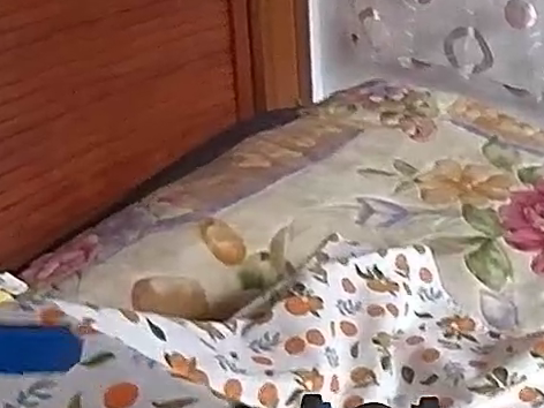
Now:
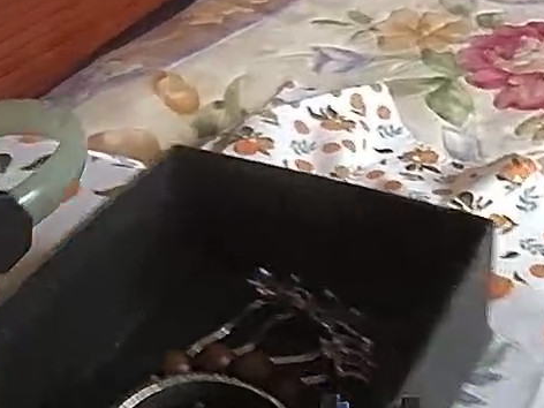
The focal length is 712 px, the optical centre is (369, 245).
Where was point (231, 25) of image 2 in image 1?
[278, 170]
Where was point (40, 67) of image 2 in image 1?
[89, 196]
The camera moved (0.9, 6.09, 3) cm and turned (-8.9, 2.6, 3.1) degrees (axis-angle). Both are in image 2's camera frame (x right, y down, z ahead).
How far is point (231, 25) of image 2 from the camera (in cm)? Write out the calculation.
Same point in image 1: (278, 170)
Lens distortion: too large to triangulate
Depth by eye ~ 106.2 cm
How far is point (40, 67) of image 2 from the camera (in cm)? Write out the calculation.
Same point in image 1: (89, 196)
Lens distortion: too large to triangulate
Depth by eye ~ 102.3 cm
